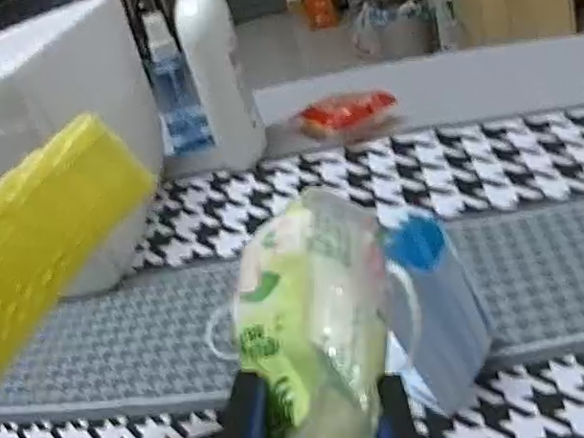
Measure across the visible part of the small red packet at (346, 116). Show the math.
Real size ≈ 7.6 cm
Edges: (298, 121), (390, 112)
Size in pixels = √((390 − 298)² + (121 − 112)²) = 92 px
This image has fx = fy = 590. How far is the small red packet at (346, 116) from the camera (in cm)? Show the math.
Depth = focal length × real size / size in pixels = 590 × 7.6 / 92 = 48.7 cm
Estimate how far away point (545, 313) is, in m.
0.28
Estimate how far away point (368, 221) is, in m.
0.14
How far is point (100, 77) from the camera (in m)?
0.38
